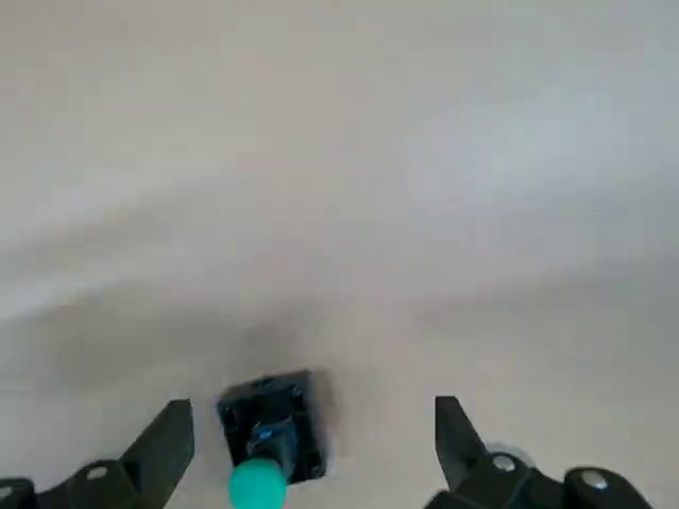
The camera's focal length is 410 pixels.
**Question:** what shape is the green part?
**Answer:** it's rounded, like a circle.

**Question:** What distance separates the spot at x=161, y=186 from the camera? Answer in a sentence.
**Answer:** I'd estimate 34.8 centimetres.

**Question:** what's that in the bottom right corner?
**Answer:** a black gripper finger

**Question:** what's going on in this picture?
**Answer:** a robot gripper's two black fingers are open over a pale surface, with a small dark squarish object with a rounded green end sitting between them.

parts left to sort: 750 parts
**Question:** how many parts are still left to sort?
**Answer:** 750 parts

